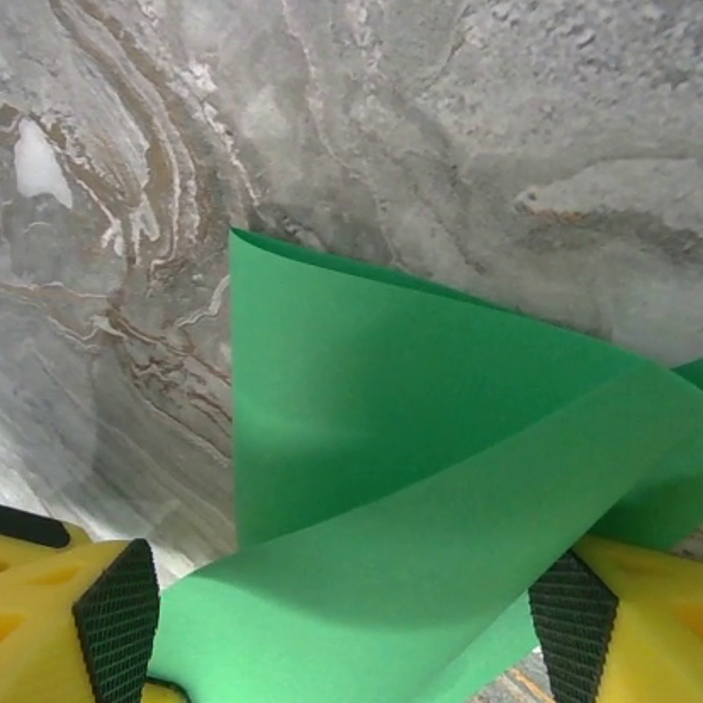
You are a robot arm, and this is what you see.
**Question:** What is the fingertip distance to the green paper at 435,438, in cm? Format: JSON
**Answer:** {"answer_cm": 2.2}

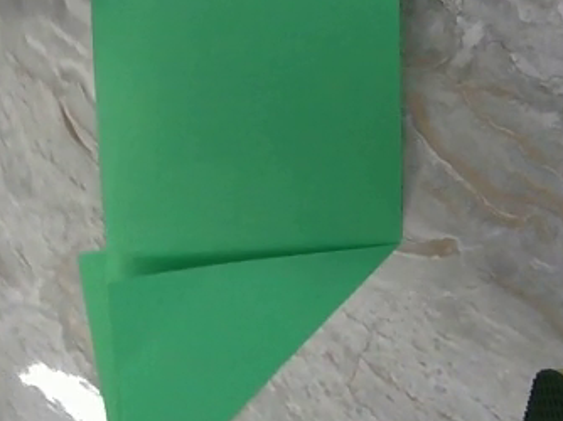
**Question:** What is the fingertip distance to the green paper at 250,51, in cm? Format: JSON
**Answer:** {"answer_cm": 12.8}

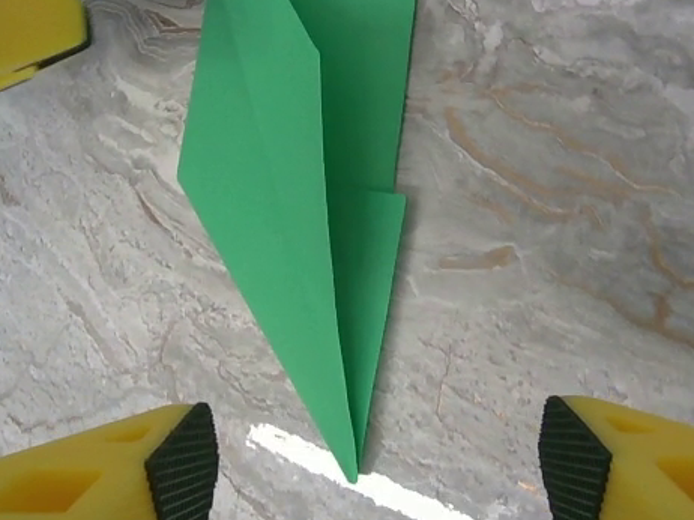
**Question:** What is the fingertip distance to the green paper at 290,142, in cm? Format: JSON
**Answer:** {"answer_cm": 11.2}

